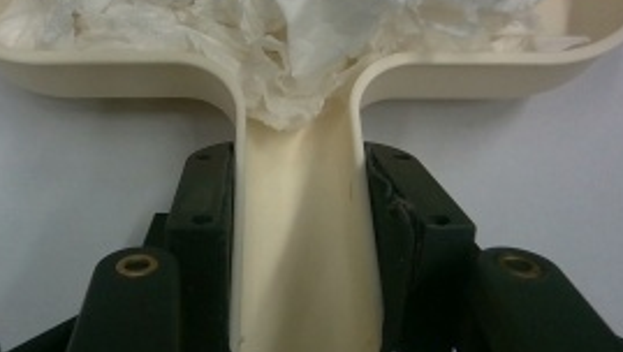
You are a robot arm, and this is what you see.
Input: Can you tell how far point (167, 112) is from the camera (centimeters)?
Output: The camera sees point (167, 112) at a depth of 13 centimeters.
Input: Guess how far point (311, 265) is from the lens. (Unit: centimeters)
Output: From the viewpoint of this photo, point (311, 265) is 9 centimeters away.
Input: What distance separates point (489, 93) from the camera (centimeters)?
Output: In camera coordinates, point (489, 93) has a depth of 11 centimeters.
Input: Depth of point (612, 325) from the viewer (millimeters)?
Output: Point (612, 325) lies at roughly 133 millimeters from the camera.
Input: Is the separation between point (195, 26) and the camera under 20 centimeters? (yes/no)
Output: yes
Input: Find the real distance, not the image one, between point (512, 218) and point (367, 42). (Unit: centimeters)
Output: The estimated distance from point (367, 42) to point (512, 218) is 7 centimeters.
